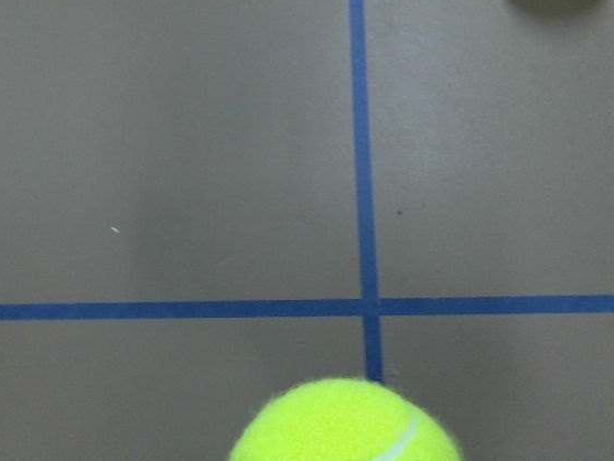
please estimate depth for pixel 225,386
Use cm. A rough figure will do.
About 30 centimetres
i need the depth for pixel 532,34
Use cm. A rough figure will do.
About 34 centimetres
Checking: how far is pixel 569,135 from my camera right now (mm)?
About 320 millimetres
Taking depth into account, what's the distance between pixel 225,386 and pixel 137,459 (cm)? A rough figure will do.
About 6 centimetres
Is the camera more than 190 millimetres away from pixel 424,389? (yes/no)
Yes
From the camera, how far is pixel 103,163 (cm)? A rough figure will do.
About 34 centimetres
